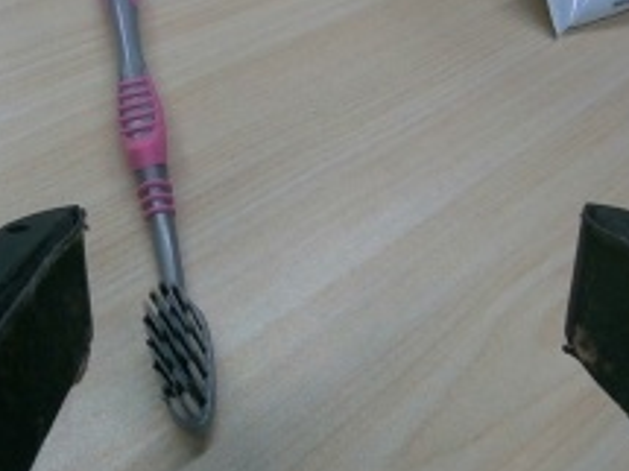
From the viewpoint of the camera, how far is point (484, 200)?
0.621 ft

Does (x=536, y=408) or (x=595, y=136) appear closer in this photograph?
(x=536, y=408)

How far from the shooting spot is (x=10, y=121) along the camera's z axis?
0.178 meters

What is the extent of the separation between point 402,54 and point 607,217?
144 millimetres

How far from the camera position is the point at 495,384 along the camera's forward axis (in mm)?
157

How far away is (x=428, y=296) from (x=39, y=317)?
110 millimetres

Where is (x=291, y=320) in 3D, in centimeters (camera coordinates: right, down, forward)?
(-0.6, 2.1, 15.8)

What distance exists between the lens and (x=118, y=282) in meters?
0.155

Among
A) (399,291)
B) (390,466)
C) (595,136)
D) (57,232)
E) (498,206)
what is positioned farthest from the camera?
(595,136)

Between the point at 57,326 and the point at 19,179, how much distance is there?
98 mm

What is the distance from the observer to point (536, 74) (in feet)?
0.743

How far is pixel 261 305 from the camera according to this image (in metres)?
0.158

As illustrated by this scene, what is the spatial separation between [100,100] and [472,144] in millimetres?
116

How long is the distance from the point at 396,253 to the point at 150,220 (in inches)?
2.59

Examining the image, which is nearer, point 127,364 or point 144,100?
point 127,364

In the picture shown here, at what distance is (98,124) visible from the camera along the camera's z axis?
0.182 m

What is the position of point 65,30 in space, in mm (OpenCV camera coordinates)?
(-83, -68, 203)

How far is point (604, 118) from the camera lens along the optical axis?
0.218 metres

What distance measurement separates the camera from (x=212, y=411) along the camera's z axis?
0.138 metres

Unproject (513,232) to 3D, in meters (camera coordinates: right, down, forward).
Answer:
(0.056, -0.001, 0.184)

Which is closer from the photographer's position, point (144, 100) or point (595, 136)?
point (144, 100)

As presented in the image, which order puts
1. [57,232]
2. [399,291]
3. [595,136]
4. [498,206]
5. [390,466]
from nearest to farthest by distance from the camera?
1. [57,232]
2. [390,466]
3. [399,291]
4. [498,206]
5. [595,136]
